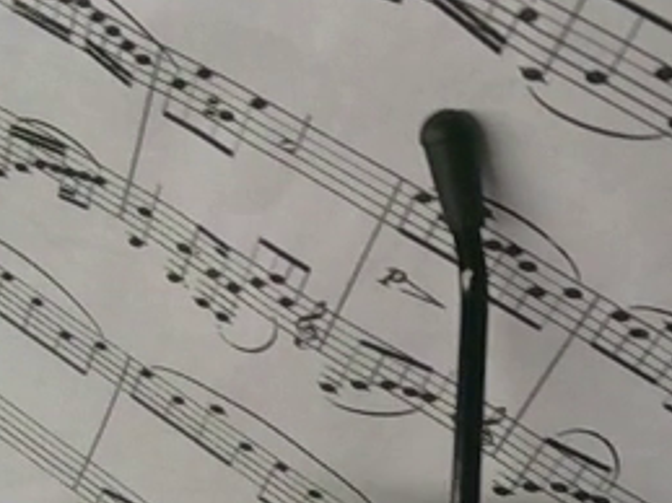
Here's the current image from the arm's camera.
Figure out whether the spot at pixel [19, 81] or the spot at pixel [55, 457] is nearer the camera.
spot at pixel [19, 81]

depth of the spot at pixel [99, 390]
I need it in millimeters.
144

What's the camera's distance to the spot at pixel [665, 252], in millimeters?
100

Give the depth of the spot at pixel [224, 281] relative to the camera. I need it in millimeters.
127

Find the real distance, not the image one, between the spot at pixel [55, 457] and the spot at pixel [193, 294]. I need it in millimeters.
39

